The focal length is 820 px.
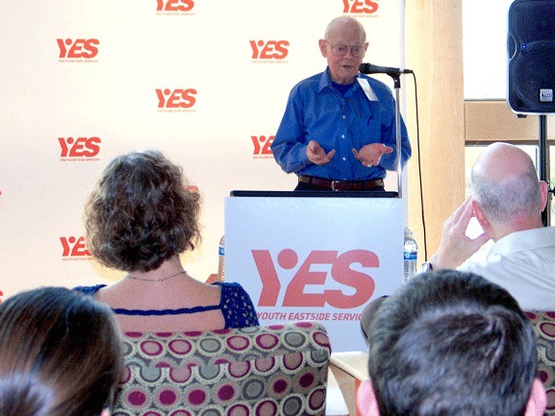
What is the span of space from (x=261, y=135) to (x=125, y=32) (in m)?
1.01

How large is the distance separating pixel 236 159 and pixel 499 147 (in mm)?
2911

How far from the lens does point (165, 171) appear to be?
1.93m

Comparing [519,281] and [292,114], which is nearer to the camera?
[519,281]

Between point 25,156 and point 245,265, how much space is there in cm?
252

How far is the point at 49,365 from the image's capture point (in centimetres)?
78

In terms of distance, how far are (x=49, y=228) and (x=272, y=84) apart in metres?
1.57

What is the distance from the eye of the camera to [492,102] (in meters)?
5.65

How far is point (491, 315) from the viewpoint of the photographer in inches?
32.4

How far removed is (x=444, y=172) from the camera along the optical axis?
204 inches

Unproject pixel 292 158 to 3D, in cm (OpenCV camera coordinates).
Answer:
(7, -24, 389)

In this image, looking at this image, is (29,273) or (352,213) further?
(29,273)

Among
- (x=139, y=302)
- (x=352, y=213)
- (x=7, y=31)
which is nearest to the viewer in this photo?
(x=139, y=302)

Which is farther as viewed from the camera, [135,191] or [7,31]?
[7,31]

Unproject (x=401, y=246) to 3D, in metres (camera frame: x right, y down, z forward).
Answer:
(0.42, 0.13, 2.80)

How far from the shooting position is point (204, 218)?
193 inches

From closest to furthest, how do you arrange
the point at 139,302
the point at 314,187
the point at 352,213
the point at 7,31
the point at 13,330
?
the point at 13,330 < the point at 139,302 < the point at 352,213 < the point at 314,187 < the point at 7,31

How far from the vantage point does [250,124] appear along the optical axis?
4.93 meters

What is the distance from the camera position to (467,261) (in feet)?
6.52

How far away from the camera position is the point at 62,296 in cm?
86

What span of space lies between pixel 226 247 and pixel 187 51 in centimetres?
239

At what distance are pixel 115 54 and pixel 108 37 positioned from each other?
11cm

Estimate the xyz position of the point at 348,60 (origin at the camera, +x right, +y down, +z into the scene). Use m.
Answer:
(0.35, -0.73, 4.07)
